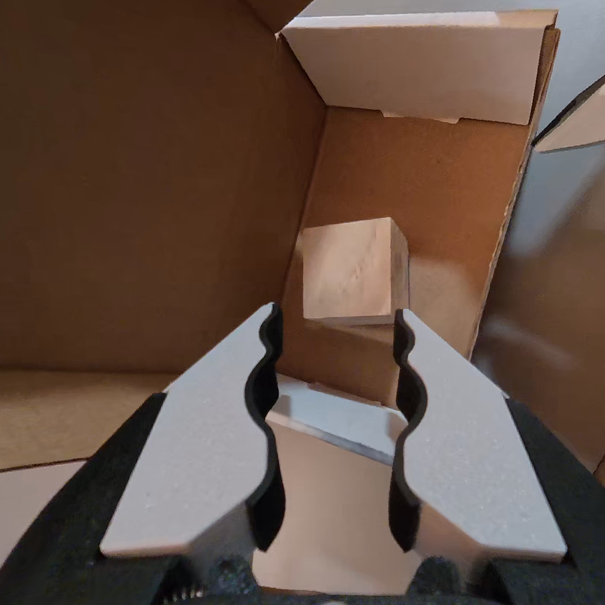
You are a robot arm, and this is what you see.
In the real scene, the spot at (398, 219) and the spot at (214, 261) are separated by 9.0 centimeters, point to point.
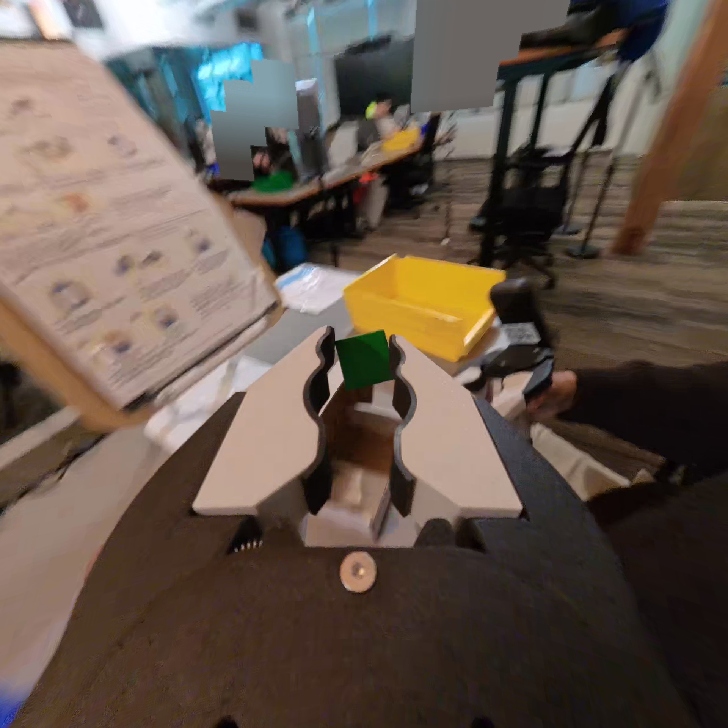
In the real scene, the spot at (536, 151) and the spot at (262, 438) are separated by 268.6 centimeters, point to point.
